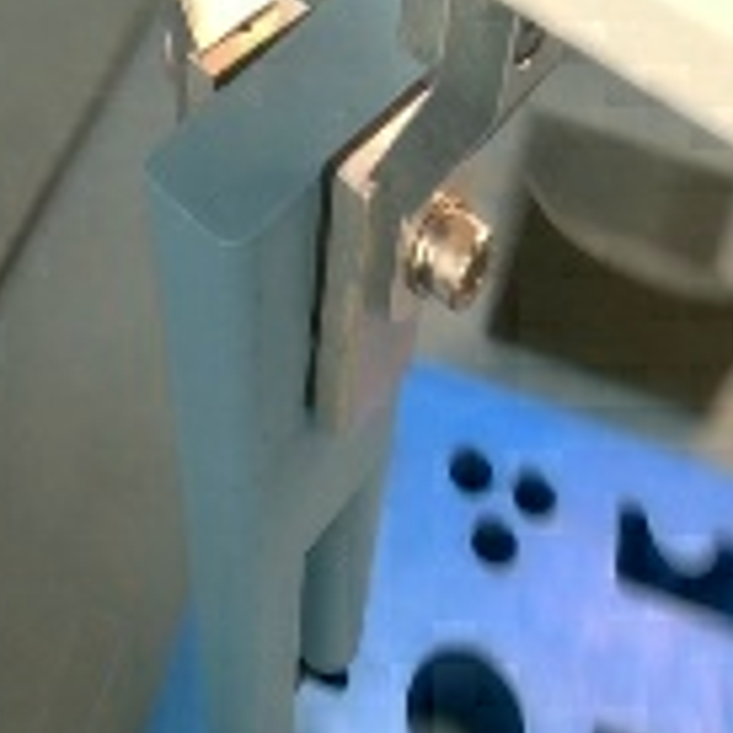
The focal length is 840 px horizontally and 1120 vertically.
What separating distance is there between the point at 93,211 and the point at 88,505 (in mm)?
146

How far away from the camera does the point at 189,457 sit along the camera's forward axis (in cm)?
15.3

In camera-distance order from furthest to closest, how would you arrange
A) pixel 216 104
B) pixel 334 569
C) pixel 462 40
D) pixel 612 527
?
pixel 612 527, pixel 334 569, pixel 216 104, pixel 462 40

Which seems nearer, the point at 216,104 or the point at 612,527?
the point at 216,104

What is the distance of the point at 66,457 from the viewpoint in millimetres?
379

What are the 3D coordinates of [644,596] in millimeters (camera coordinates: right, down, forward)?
(114, 72, 359)

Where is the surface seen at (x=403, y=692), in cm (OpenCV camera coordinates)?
(1.3, 8.8, 29.8)

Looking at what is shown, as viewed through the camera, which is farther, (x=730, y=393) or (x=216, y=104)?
(x=730, y=393)

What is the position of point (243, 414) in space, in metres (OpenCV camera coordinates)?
(-0.020, 0.006, 0.137)

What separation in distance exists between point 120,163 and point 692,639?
34.6 cm

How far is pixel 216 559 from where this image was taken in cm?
16.8

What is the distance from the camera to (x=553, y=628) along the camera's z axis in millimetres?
321

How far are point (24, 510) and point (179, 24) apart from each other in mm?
273

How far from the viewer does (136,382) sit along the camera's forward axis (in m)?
0.406

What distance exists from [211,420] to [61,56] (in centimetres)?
39.5

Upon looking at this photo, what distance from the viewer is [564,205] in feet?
1.630

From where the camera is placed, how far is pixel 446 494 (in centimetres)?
34.2

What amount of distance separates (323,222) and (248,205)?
0.043 feet

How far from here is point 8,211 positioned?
0.432 meters

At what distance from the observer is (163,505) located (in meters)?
0.375

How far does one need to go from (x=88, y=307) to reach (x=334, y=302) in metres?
0.323

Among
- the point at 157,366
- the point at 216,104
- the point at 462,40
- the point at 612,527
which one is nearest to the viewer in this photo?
the point at 462,40

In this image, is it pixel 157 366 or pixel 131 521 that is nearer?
pixel 131 521
